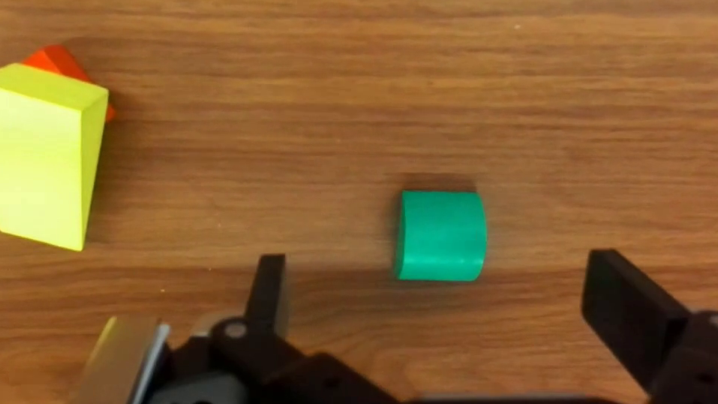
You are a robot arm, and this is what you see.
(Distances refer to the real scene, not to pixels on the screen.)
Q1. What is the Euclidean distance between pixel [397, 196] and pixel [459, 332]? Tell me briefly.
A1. approx 0.070 metres

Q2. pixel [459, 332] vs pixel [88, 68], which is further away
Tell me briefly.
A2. Pixel [459, 332], I'd say.

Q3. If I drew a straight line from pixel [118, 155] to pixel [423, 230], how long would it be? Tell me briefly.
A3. Straight line: 0.113 metres.

